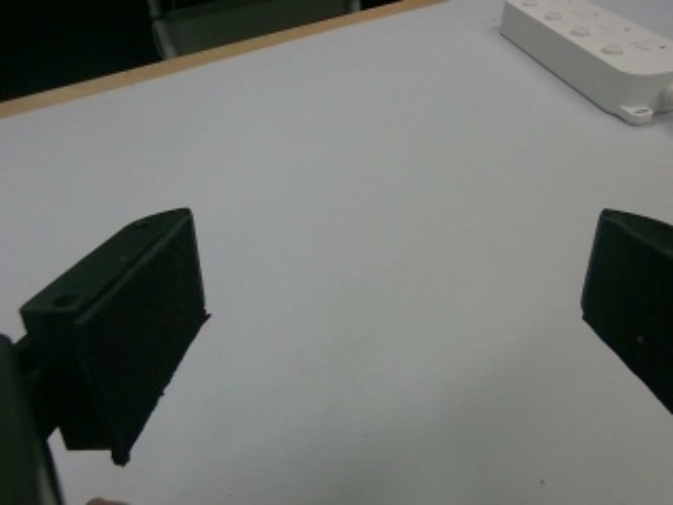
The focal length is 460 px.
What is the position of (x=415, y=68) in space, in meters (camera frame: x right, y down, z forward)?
(0.073, -0.170, 0.416)

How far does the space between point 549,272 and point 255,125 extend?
247 mm

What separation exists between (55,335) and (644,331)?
9.8 centimetres

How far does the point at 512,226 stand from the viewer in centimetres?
24.8

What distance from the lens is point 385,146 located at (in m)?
0.322

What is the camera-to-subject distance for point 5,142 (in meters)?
0.383

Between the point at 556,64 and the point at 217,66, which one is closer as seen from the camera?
the point at 556,64

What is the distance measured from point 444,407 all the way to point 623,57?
0.981 feet

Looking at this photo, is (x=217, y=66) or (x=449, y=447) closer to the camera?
(x=449, y=447)

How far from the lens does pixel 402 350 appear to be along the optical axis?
0.650 ft

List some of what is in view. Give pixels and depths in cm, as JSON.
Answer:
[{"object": "power strip", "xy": [600, 41], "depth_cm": 34.7}]

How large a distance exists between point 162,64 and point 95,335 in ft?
1.620

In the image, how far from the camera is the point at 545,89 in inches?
14.32

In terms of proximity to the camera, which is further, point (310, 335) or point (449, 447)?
point (310, 335)

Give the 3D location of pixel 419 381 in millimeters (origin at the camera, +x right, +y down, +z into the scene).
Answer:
(34, 53, 186)

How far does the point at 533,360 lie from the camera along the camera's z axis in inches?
7.36

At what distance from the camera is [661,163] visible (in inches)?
10.89

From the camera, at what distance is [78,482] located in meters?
0.171
